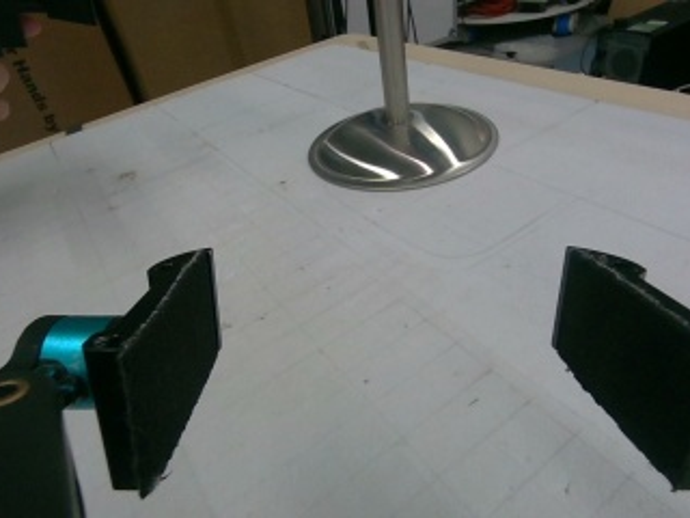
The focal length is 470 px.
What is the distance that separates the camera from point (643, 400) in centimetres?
7.7

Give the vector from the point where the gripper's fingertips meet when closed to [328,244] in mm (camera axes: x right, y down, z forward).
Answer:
(-17, -15, 168)

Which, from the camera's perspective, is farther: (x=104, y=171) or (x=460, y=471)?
(x=104, y=171)

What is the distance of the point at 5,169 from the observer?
47.2 centimetres

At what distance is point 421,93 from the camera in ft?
1.48

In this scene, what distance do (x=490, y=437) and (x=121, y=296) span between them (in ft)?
0.71

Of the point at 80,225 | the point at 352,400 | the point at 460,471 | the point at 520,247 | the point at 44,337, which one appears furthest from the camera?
the point at 80,225

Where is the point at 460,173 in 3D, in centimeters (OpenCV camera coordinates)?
(7.8, -5.8, 31.8)

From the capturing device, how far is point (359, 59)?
0.57 meters

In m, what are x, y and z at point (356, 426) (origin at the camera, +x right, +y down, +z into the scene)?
(0.005, 0.066, 0.185)

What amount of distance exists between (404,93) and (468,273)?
0.17 metres

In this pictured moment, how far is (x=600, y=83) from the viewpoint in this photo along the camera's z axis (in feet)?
1.44

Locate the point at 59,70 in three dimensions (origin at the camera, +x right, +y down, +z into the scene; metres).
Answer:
(-1.001, -0.662, 1.615)

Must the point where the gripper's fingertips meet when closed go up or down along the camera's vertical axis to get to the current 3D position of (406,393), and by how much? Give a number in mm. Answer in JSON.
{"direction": "down", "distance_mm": 49}

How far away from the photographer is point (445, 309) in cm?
22.5

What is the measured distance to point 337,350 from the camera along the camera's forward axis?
216 millimetres

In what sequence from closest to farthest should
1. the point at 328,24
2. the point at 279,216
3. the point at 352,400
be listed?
1. the point at 352,400
2. the point at 279,216
3. the point at 328,24

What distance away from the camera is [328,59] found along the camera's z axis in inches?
23.29

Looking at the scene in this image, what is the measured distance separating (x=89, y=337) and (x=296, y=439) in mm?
129

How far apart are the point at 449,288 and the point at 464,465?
0.301ft

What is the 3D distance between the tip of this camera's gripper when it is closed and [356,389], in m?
0.10

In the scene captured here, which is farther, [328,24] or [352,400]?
[328,24]

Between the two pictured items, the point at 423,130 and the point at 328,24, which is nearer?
the point at 423,130

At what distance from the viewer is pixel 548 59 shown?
2438 mm

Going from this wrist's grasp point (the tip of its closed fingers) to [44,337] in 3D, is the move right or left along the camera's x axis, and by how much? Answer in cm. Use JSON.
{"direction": "left", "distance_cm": 5.6}

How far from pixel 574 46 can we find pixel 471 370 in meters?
2.88

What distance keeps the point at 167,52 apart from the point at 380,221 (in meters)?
1.79
